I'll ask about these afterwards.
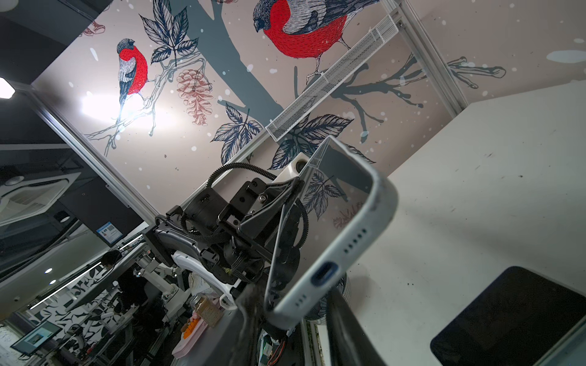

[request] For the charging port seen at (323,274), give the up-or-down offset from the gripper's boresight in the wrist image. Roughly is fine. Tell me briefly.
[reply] 27 mm up in the wrist view.
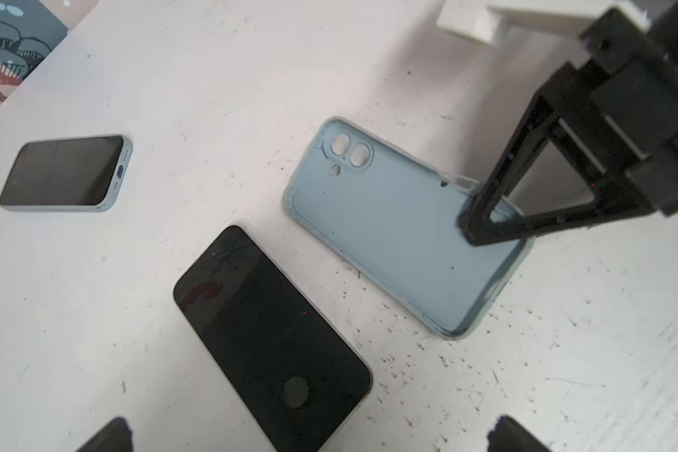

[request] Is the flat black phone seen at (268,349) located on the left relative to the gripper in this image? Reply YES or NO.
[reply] YES
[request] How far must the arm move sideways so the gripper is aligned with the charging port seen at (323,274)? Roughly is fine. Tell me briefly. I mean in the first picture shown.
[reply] 12 mm right, roughly.
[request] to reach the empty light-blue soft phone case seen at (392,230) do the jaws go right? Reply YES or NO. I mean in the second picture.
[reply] YES
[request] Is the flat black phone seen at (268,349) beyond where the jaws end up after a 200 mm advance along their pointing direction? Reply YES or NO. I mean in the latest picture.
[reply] NO
